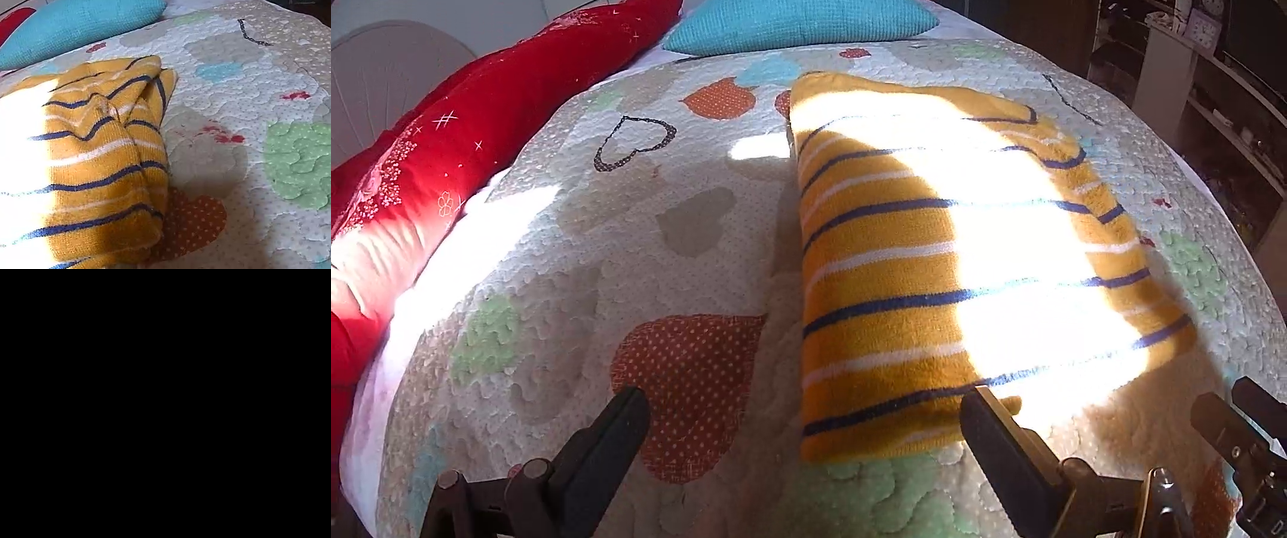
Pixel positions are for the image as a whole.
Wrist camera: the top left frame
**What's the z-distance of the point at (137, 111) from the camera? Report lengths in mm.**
230 millimetres

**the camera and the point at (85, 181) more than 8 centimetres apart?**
Yes

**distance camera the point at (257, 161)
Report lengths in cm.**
19.8 centimetres

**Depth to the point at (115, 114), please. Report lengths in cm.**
21.5 centimetres

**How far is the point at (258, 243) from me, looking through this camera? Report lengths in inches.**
5.7 inches

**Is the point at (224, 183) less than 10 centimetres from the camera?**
No

